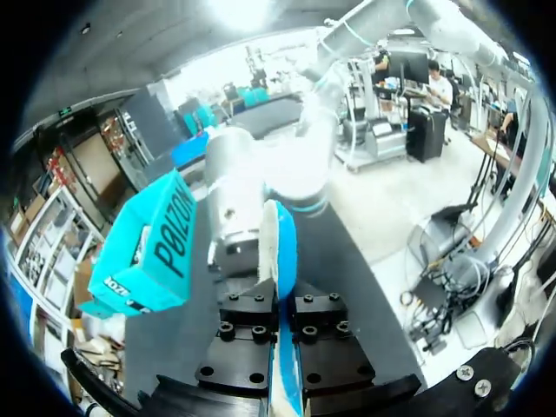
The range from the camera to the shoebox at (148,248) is 294 mm.
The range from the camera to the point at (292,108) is 1351 mm.
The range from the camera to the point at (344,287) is 296 mm.
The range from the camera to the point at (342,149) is 1938 mm.
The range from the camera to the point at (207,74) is 3331 mm.
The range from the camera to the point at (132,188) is 2685 mm.
